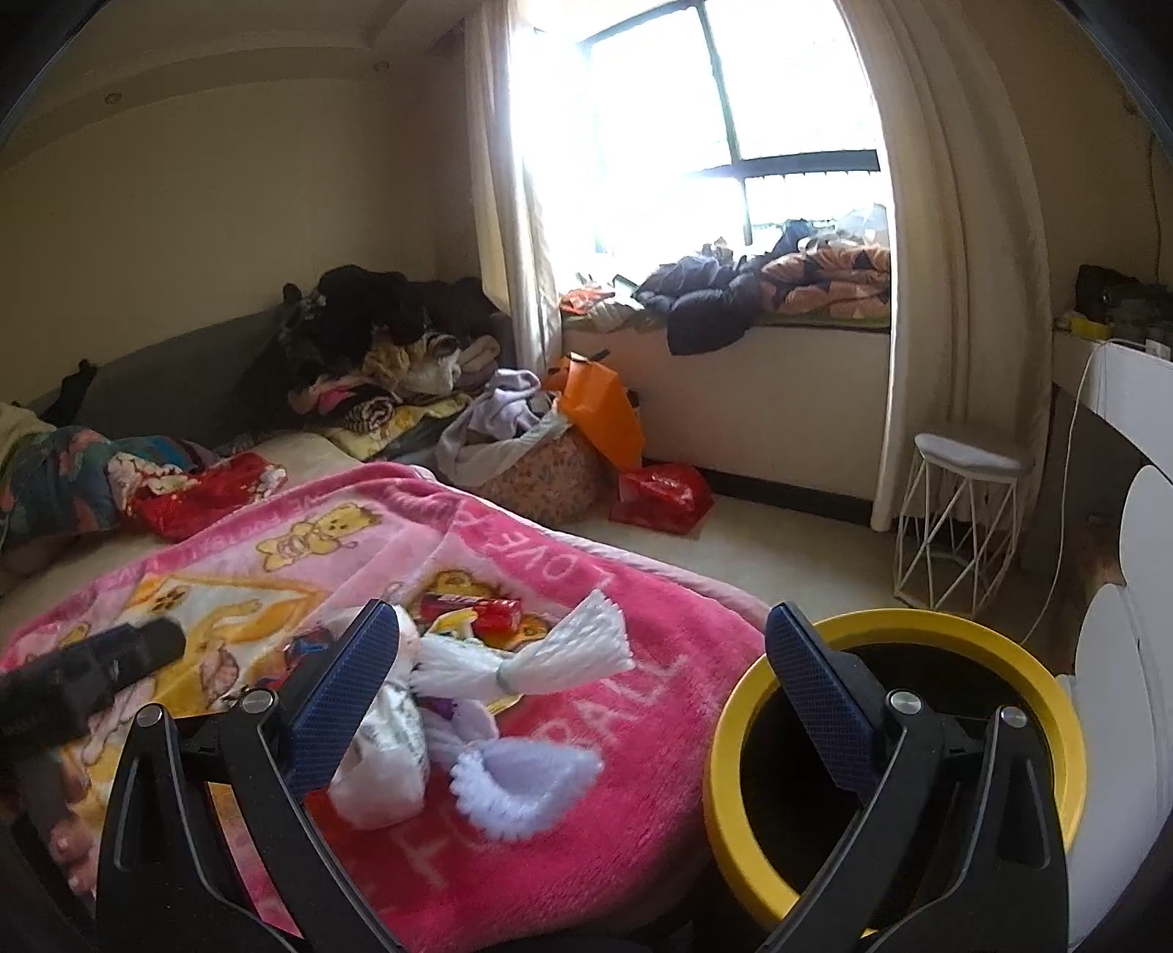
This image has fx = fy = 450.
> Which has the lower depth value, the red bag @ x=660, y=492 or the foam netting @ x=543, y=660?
the foam netting
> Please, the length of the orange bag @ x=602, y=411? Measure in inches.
16.4in
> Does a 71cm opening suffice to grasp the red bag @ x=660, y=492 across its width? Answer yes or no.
yes
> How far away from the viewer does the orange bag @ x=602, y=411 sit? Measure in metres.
1.574m
